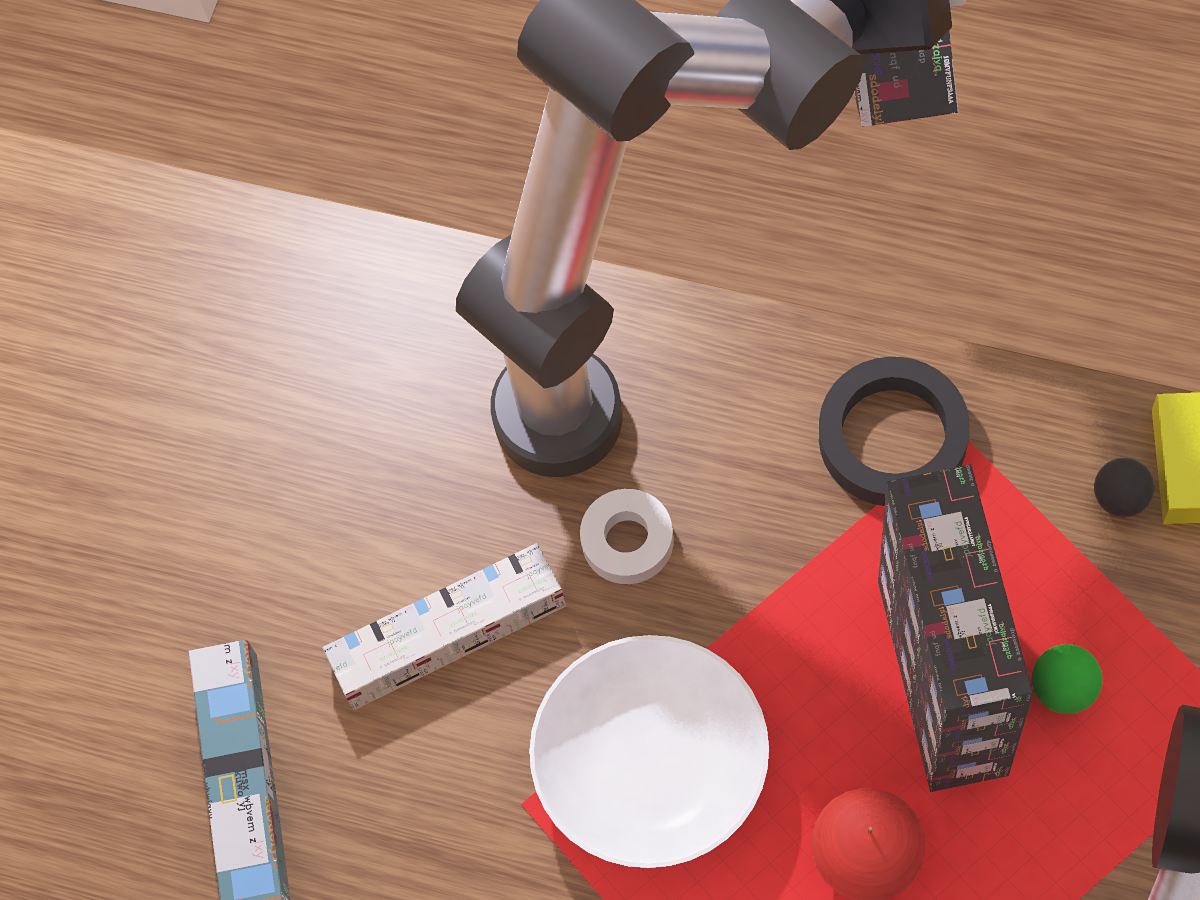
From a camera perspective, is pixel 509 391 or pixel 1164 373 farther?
pixel 1164 373

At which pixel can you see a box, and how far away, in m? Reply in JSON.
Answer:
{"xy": [952, 628], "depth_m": 1.595}

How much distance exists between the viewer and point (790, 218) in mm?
2690

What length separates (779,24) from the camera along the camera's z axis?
1.56m

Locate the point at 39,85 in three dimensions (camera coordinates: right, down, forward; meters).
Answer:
(-0.624, -0.406, 2.820)

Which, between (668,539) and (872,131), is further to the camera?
(872,131)

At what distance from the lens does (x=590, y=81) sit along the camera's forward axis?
59.06 inches

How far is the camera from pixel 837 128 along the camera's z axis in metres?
2.73

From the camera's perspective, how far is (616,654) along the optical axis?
1.78 meters

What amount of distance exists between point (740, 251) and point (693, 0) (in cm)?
31.5

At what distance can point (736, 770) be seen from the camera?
1.76 meters

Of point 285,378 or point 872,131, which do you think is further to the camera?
point 872,131

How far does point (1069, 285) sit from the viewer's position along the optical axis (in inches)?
103.82

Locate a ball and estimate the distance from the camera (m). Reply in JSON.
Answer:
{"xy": [1124, 487], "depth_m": 1.791}

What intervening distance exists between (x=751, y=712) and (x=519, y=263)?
14.09 inches

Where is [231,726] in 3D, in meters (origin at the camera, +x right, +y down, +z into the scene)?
(-0.258, 0.194, 1.774)

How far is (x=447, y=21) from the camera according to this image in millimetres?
2813

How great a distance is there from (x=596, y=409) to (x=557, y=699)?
221 millimetres

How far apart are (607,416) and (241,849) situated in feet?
1.33
